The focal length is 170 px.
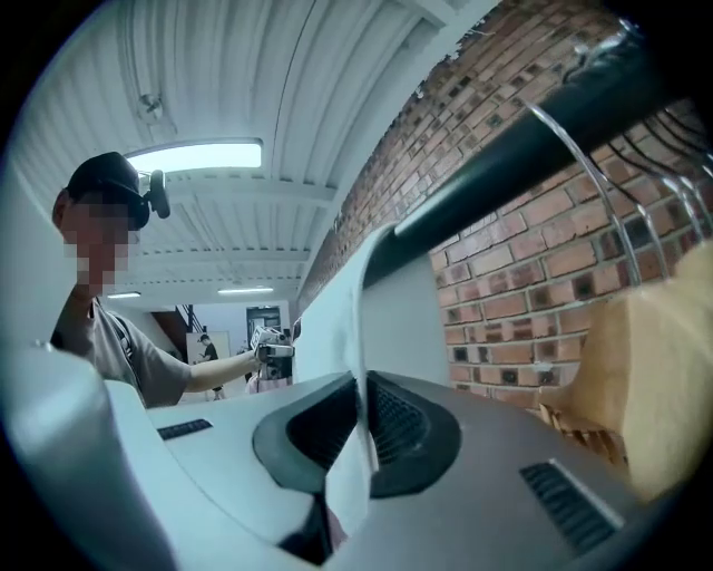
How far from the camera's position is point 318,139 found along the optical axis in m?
1.060

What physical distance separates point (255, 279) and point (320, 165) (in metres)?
3.239

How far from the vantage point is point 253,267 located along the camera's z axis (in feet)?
9.960

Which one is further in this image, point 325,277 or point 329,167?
point 325,277

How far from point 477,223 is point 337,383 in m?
0.517

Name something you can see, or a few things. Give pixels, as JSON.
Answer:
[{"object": "cloth", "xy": [400, 325]}, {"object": "rail", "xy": [524, 155]}]

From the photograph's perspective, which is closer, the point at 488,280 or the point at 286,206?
the point at 488,280

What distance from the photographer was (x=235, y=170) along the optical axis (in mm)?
1113

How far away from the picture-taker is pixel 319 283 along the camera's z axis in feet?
6.698

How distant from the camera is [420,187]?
572mm

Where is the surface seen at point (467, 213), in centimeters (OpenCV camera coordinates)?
(4.6, -3.3, 6.2)

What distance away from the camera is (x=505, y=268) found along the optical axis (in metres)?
0.343

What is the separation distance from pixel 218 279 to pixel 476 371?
15.062 ft

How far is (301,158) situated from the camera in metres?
1.201

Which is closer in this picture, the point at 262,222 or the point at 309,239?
the point at 262,222

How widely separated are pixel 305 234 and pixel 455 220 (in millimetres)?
2604

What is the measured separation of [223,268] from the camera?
109.76 inches

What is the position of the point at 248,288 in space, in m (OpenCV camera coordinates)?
(-2.330, -0.014, 3.125)
